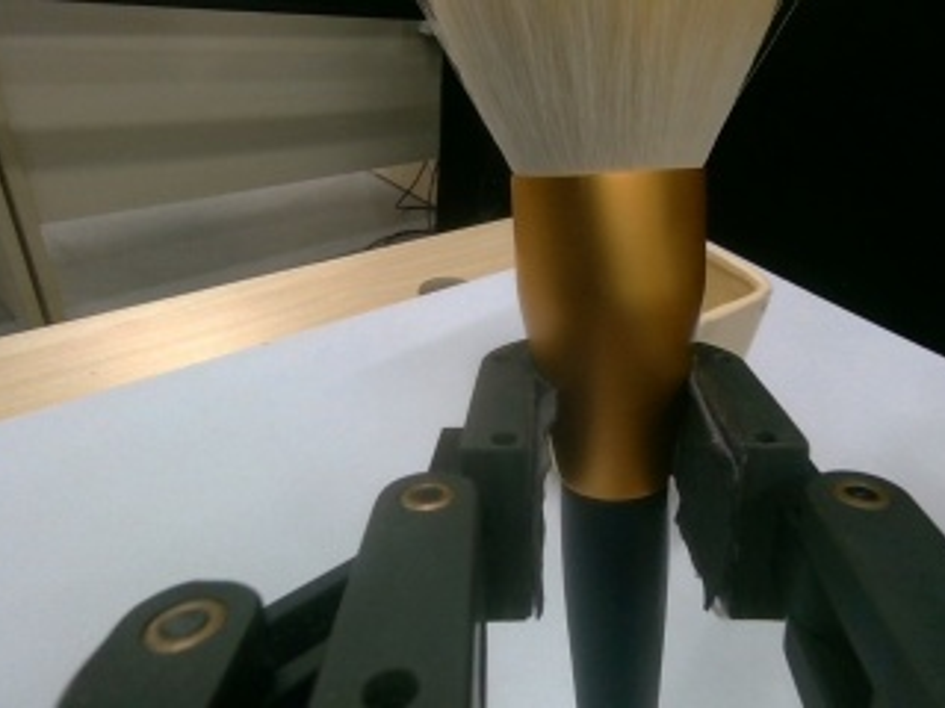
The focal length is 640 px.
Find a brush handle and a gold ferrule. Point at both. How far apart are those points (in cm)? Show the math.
Brush handle: pixel (612, 529), depth ~ 8.8 cm
Gold ferrule: pixel (612, 225), depth ~ 7.2 cm
Gap across the image ~ 3.9 cm
Depth gap = 8.8 - 7.2 = 1.6 cm
Total distance = sqrt(gap across the image**2 + depth gap**2) = sqrt(3.9**2 + 1.6**2) = 4.2 cm
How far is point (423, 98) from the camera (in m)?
1.698
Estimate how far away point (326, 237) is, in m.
1.810
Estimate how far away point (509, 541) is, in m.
0.068
